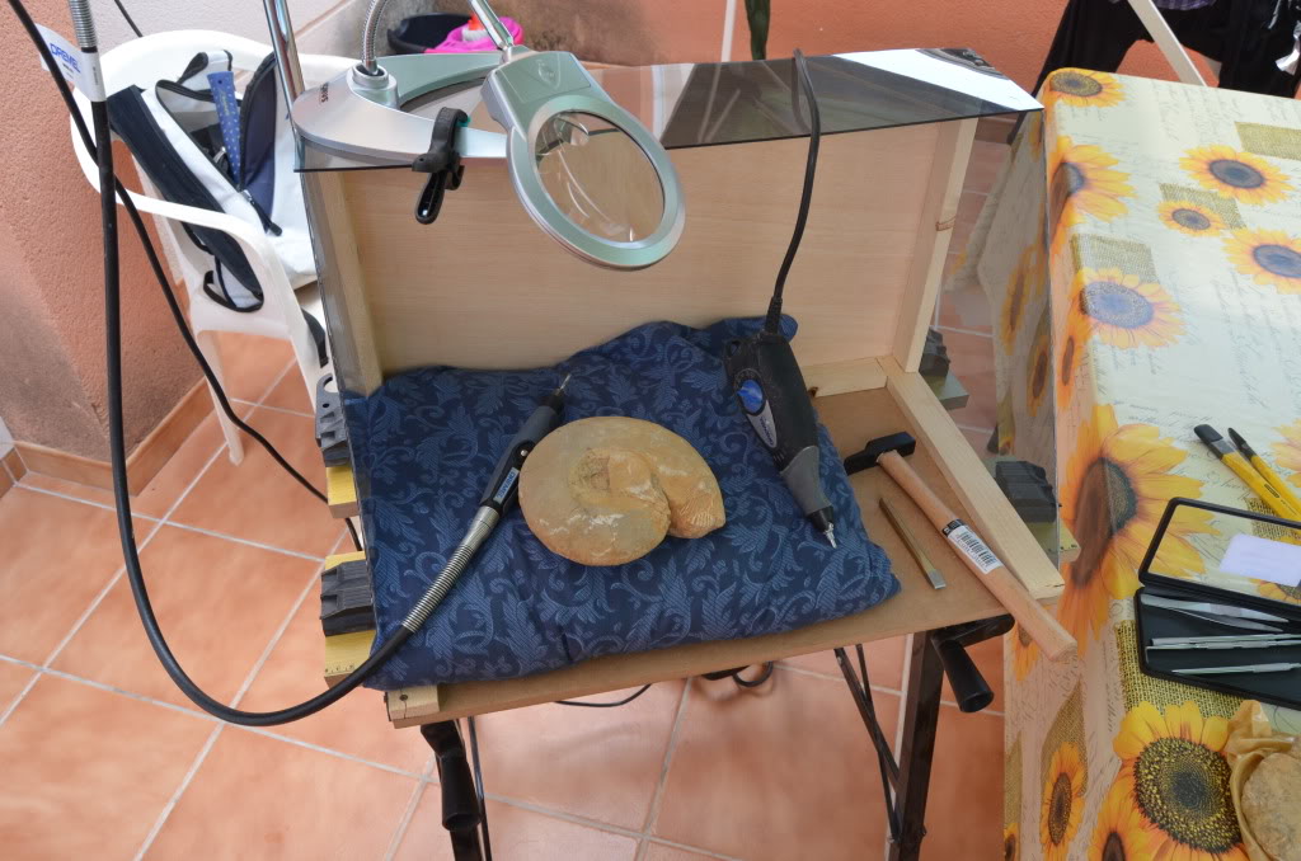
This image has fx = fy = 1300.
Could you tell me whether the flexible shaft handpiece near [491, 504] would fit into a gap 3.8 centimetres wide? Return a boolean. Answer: True
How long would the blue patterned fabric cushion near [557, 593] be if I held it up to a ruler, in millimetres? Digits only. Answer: 444
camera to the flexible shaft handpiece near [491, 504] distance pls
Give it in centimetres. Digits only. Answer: 110.3
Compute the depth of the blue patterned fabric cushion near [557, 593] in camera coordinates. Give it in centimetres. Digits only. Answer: 106.2
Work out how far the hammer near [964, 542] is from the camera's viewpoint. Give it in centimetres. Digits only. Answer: 116.2
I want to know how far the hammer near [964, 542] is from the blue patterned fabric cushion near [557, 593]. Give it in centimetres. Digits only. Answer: 37.3
